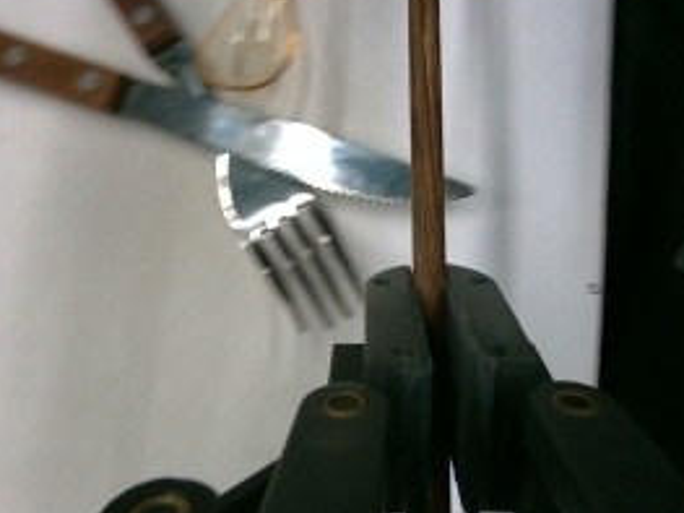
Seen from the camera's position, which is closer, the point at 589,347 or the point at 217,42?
the point at 589,347

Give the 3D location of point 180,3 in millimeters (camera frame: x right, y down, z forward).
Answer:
(-52, -81, 188)

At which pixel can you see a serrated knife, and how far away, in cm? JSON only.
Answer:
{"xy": [258, 139], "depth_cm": 16.4}

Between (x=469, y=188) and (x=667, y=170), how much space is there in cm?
10.0

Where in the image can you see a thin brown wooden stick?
(425, 118)

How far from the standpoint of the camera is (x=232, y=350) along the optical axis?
16.0cm

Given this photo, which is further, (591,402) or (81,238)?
(81,238)

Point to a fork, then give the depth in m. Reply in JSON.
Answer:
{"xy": [292, 256], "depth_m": 0.162}

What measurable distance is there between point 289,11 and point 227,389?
0.116 meters

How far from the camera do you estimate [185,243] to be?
0.170 metres

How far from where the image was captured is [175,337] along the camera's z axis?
164 millimetres

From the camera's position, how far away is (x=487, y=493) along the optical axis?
0.249 ft

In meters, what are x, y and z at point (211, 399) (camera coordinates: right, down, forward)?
(-0.036, 0.040, 0.158)

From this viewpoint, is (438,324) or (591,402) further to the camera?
(438,324)

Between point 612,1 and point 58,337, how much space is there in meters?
0.191

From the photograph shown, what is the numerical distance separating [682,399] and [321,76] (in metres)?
0.161

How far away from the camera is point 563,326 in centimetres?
14.6

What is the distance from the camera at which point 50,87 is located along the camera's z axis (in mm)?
176

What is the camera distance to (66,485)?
16.0 centimetres

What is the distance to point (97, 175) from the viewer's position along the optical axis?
179 millimetres
